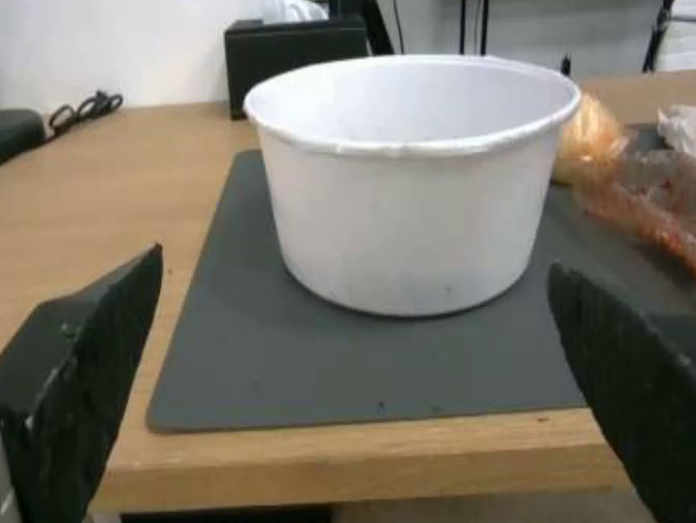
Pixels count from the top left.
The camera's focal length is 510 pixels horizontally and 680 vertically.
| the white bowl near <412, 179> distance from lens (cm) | 27.1 |
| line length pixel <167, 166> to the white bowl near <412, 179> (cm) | 40.3 |
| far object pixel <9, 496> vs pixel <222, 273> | pixel <222, 273> |
